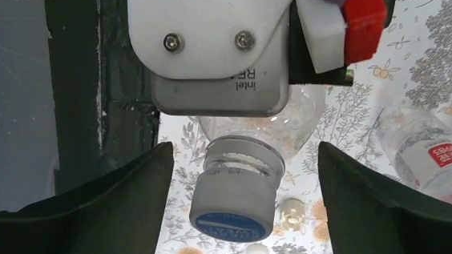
For someone facing the lens head-on, which arm, right or left, could reach the small red label @ (444, 153) without crossing their body?

Left

Of the small red label @ (444, 153) or the white cap @ (257, 252), which would a right-moving sweep hit last?

The small red label

With y pointing up, when moving the mouse from the small red label @ (444, 153) to the white cap @ (257, 252), is the vertical offset positive or negative?

Negative

